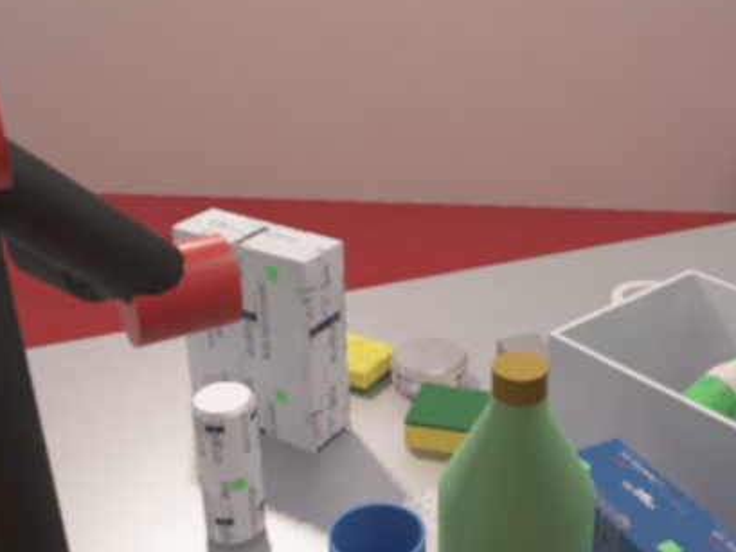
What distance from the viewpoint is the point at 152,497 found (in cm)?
93.3

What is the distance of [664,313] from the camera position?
92.4 centimetres

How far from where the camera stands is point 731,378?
2.705 feet

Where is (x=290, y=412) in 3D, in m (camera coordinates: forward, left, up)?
(0.981, 0.075, -0.134)

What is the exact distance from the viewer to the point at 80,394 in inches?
43.42

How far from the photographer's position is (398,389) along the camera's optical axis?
1.076 metres

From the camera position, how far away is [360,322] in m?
1.229

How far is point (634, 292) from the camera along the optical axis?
4.080 feet

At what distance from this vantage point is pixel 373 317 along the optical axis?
1.241 meters

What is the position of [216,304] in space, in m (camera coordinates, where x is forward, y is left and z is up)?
(0.636, 0.095, -0.018)

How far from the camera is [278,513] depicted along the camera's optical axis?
0.902m

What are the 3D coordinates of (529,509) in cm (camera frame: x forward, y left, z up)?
(50.5, -8.4, -12.0)
